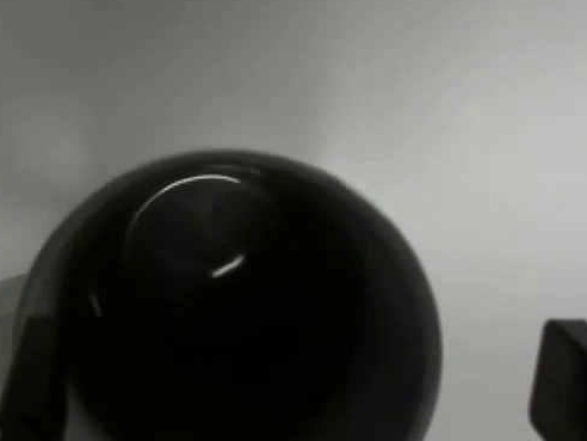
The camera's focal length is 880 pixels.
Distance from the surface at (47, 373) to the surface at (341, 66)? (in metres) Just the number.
0.185
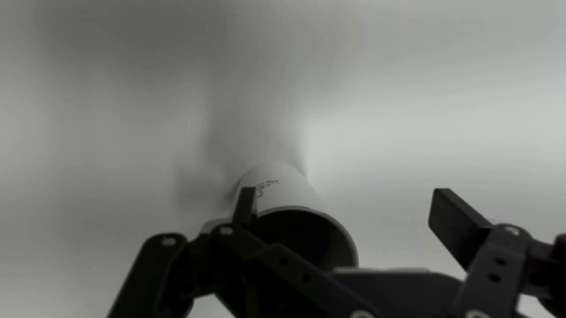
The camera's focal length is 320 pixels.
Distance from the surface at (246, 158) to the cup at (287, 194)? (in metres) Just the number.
0.105
